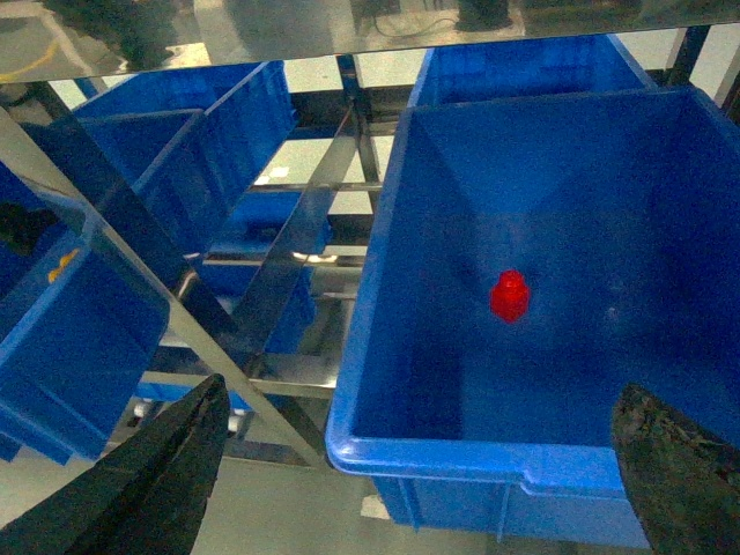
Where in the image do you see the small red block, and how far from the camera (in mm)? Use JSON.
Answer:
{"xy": [509, 295], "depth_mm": 514}

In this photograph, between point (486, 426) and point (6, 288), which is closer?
point (486, 426)

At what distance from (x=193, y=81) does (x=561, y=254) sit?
90.8 cm

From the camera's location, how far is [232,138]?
2.615ft

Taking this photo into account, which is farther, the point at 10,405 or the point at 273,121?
the point at 273,121

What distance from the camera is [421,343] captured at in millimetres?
535

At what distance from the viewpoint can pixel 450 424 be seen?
1.517ft

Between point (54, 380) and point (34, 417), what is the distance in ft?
0.115

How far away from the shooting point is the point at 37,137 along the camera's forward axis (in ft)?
0.937

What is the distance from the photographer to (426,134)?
0.607 metres

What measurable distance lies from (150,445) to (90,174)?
31.6 cm

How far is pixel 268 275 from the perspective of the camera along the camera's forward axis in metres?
0.618

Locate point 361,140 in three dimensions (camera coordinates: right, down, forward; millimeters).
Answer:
(-39, -334, 1055)

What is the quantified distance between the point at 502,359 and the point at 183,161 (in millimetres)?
494

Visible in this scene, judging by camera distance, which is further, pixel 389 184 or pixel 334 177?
pixel 334 177

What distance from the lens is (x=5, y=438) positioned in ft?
1.410

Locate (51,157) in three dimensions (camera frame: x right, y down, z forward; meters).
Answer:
(-0.210, -0.083, 0.295)

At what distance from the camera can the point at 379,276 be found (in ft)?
1.248
